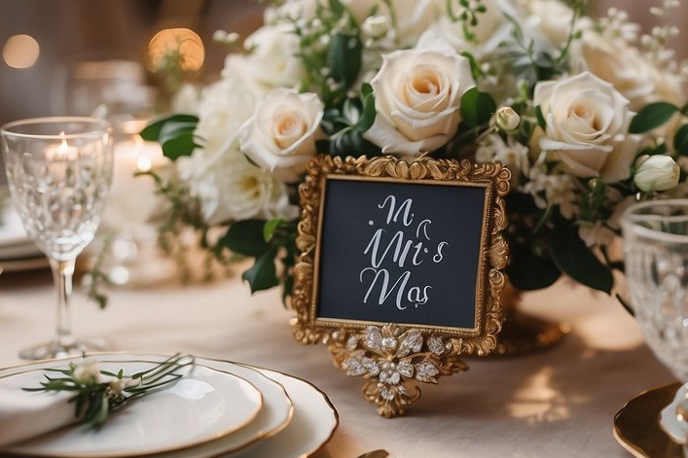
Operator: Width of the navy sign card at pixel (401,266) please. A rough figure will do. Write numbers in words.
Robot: Fourteen centimetres
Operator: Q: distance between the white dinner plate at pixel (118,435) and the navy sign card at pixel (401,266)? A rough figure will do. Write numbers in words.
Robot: Twenty-four centimetres
